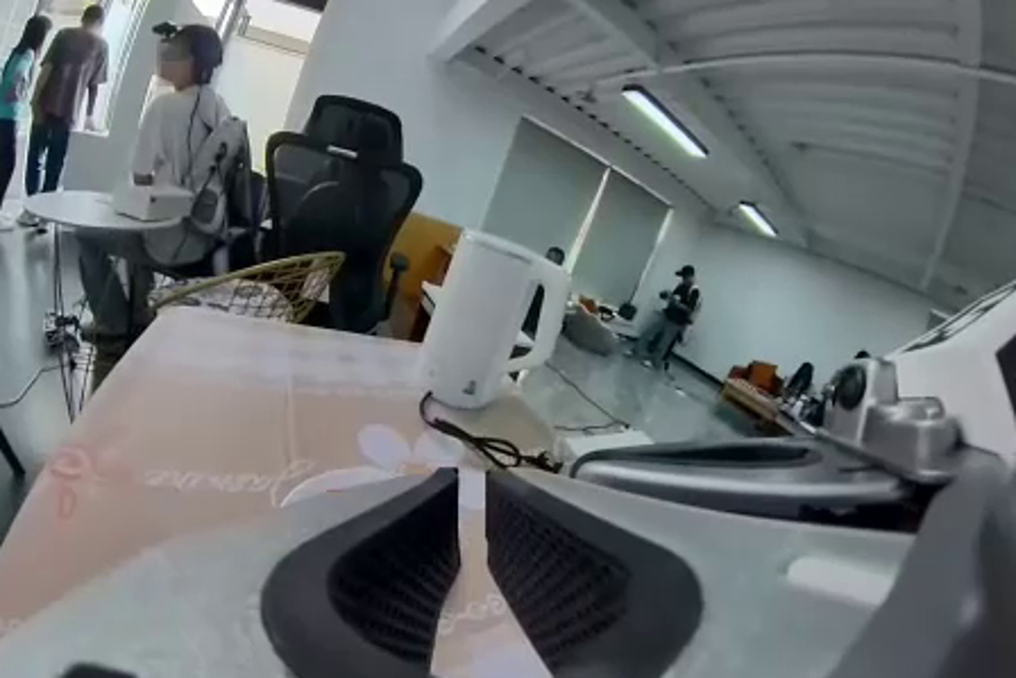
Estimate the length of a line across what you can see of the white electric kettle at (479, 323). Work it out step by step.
True span ≈ 18.6 cm
Edge pixels: (434, 308), (555, 349)
Apparent span = sqrt((555 - 434)^2 + (349 - 308)^2) = 128 px
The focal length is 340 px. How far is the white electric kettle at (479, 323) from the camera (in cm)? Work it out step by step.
Depth = focal length * true span / apparent span = 340 * 18.6 / 128 = 49.4 cm
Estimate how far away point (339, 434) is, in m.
0.375
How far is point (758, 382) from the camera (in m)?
4.246
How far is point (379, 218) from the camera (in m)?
1.119
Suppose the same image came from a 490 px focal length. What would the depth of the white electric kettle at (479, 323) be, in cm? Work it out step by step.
Depth = focal length * true span / apparent span = 490 * 18.6 / 128 = 71.2 cm
